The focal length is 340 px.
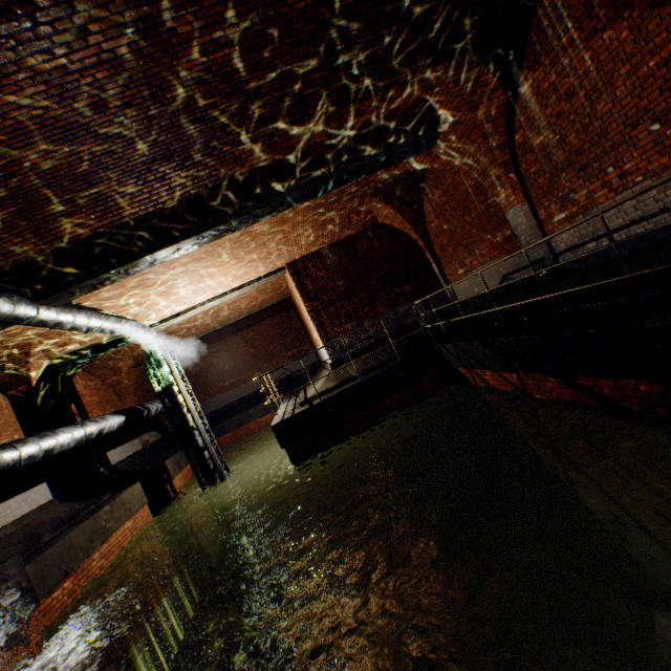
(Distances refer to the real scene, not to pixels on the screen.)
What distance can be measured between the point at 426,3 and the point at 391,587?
11.2 metres

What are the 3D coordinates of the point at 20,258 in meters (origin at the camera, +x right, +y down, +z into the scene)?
(-5.03, -1.23, 5.36)

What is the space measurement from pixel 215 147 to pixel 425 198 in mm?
7663

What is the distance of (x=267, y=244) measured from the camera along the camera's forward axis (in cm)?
1000

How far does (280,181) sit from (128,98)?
9.74 feet

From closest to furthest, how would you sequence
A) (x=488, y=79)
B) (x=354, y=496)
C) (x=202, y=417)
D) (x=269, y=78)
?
(x=269, y=78)
(x=488, y=79)
(x=354, y=496)
(x=202, y=417)

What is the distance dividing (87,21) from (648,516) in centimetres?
868

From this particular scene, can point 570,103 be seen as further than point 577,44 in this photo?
Yes

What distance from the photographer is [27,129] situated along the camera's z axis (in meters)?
3.61

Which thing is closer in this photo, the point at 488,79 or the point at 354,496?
the point at 488,79

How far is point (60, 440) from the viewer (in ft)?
25.2

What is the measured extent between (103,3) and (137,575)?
36.8ft

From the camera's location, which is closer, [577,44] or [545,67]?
[577,44]

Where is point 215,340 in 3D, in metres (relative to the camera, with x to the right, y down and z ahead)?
(-7.34, 0.29, 20.52)

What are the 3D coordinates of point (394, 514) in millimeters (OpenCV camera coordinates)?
(1615, 4874, 9148)

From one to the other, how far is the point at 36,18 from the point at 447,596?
10.9 metres

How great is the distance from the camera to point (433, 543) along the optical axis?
875cm

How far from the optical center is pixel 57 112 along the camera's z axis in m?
3.57

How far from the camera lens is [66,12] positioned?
105 inches

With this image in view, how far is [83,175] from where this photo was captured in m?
4.54

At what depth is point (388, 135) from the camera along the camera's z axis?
6.67m

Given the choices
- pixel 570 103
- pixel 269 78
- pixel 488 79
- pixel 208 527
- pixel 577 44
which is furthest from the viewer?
pixel 208 527

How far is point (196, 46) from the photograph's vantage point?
11.6ft
